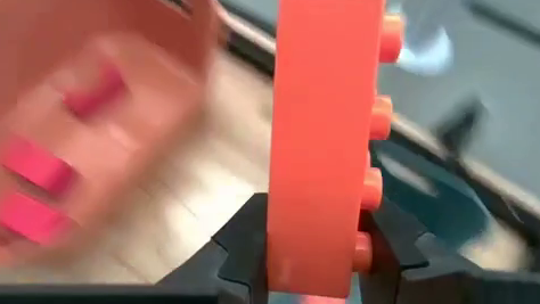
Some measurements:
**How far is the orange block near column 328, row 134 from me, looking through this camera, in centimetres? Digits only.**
7

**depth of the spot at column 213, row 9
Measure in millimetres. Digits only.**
295

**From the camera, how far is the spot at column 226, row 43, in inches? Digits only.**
17

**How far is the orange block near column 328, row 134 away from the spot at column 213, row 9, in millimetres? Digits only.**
256

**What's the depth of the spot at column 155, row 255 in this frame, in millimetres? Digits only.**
333

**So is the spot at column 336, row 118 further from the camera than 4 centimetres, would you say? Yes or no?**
Yes

